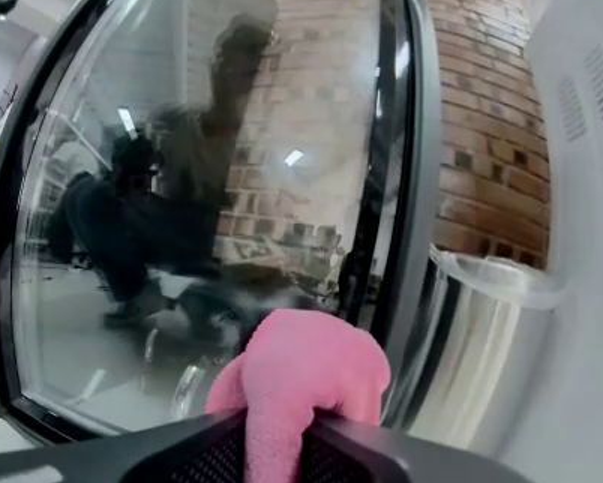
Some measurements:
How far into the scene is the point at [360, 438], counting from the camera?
5.7 centimeters

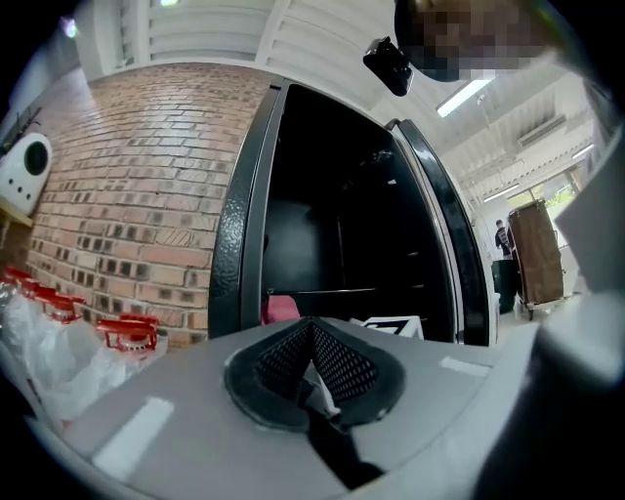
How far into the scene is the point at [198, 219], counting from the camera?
40.3 centimeters

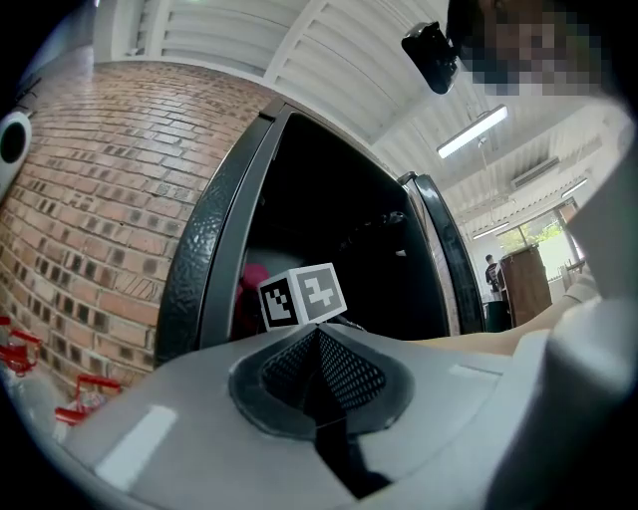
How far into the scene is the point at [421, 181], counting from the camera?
31.6 centimeters

